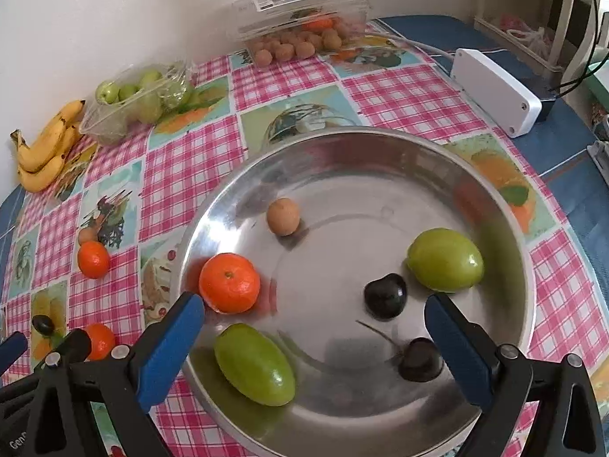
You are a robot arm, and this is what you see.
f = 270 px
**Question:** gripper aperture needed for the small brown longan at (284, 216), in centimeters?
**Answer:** About 2.4 cm

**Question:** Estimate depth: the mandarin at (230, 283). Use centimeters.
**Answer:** About 15.4 cm

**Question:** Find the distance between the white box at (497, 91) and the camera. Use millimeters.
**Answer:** About 209 mm

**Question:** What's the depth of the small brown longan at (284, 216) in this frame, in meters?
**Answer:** About 0.188 m

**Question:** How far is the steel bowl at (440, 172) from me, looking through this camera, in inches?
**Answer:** About 7.2 in

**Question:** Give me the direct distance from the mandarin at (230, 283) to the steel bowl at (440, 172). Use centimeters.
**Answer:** About 16.5 cm

